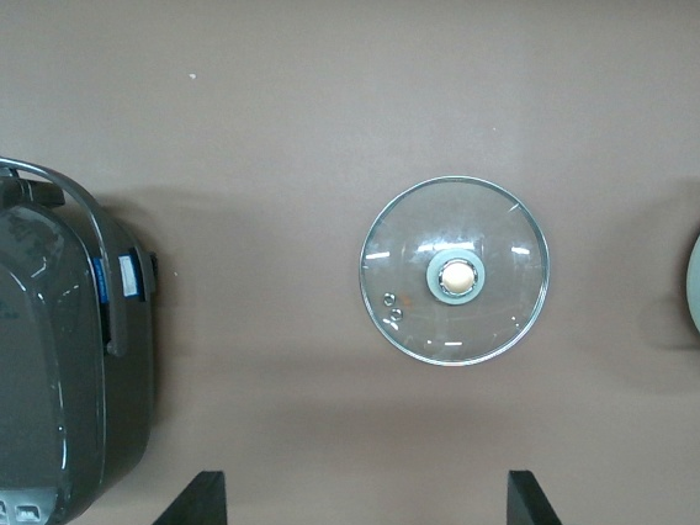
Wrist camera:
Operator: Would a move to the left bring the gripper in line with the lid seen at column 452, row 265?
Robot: no
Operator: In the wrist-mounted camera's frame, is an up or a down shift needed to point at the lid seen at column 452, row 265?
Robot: up
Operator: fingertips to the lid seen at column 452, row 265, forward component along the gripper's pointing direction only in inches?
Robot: 15.9 inches
